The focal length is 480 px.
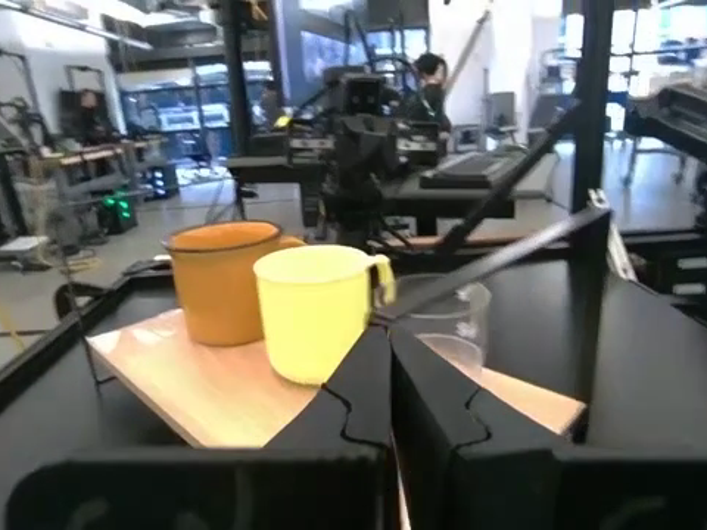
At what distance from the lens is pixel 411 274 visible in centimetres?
76.4

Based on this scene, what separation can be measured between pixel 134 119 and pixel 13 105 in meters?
1.306

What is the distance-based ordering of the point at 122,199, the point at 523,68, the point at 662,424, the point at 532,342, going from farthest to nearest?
the point at 122,199
the point at 523,68
the point at 532,342
the point at 662,424

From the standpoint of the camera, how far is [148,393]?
1.247ft

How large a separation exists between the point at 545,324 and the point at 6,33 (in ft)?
18.668

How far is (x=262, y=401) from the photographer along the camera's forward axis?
361 millimetres

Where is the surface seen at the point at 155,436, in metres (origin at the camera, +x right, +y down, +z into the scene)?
(-0.169, 0.146, 0.400)

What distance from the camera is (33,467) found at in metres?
0.374

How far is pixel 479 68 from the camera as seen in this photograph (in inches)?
175.60

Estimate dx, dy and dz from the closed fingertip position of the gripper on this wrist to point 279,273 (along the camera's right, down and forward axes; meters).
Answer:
(-0.067, -0.014, 0.270)

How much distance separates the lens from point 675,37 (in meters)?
3.915

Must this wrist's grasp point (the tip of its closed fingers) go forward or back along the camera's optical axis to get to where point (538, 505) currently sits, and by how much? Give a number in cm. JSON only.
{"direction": "back", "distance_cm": 6.9}

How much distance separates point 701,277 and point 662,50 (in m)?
4.130

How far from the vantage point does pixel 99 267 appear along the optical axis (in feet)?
12.568

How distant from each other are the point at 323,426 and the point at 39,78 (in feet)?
18.806

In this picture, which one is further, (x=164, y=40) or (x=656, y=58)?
(x=164, y=40)

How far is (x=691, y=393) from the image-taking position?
40.0 cm

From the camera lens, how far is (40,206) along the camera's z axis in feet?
14.378

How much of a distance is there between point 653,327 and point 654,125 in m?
0.570

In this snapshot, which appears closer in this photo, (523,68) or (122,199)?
(523,68)

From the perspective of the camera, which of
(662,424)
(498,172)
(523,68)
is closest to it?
(662,424)

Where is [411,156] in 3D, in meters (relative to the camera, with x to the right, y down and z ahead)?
(0.070, -0.131, 0.580)

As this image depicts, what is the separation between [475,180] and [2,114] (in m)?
4.536

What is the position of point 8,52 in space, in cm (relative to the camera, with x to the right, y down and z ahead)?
(-320.1, -197.2, 432.2)

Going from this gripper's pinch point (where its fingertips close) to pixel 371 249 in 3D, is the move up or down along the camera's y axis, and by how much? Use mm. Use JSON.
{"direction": "up", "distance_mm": 45}

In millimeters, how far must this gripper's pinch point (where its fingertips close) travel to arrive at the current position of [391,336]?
10
